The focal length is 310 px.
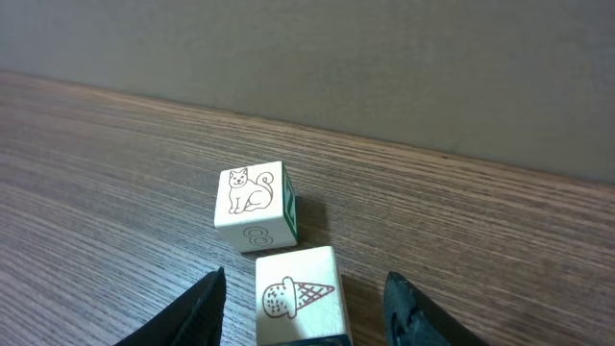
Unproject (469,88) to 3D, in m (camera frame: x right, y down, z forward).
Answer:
(0.069, -0.035, 0.129)

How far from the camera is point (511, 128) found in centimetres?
13.5

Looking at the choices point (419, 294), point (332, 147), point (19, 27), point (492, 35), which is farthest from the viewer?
point (19, 27)

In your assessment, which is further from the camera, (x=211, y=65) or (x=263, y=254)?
(x=211, y=65)

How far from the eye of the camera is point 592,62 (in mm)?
102

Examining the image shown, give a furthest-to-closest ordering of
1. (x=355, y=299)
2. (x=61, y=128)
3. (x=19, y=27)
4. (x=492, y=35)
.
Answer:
(x=19, y=27) > (x=61, y=128) > (x=355, y=299) > (x=492, y=35)

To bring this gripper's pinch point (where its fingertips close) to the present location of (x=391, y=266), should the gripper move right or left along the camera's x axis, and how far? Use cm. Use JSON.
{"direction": "right", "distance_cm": 3.8}

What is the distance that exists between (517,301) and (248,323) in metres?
0.107

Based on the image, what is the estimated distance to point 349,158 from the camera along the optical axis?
17.5 cm

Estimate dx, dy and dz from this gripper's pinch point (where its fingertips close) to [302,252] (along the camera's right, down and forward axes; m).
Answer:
(-0.001, -0.006, 0.019)

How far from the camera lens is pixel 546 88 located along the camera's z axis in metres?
0.115

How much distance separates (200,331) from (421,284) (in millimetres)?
91

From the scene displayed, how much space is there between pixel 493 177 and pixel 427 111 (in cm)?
4.6

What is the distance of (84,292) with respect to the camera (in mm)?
154

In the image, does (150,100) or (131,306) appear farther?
(150,100)

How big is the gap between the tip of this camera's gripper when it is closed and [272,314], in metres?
0.018

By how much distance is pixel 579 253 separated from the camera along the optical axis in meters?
0.124

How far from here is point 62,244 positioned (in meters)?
0.175

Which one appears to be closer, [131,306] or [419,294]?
[419,294]

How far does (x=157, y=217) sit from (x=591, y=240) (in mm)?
206

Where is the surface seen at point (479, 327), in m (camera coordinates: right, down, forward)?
(0.065, 0.058, 0.115)

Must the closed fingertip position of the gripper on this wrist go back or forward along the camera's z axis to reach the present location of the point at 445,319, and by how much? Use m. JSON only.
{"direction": "back", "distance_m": 0.030}

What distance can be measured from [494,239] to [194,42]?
0.188 m

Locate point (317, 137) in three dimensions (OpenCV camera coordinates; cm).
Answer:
(0.8, -2.1, 18.9)

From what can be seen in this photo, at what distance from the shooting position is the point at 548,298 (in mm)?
117

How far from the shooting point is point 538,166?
0.145 meters
